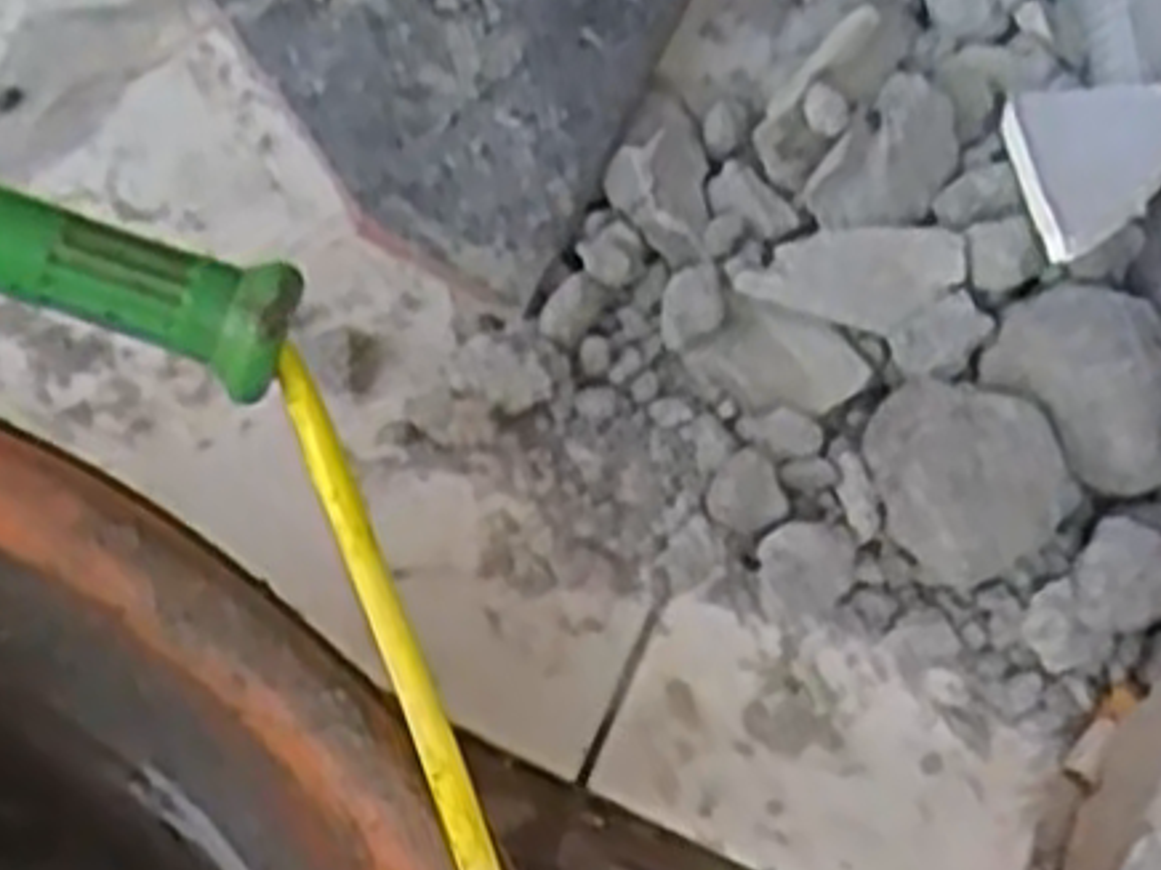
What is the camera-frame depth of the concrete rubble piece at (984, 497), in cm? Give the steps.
Edge pixels: (914, 379), (1002, 577)
Physical span across the view ≈ 4.7 cm
Span in the image = sqrt((1002 - 914)^2 + (577 - 379)^2) = 217 px
Focal length ≈ 1730 px
Depth = focal length * physical span / span in the image = 1730 * 4.7 / 217 = 37.5 cm
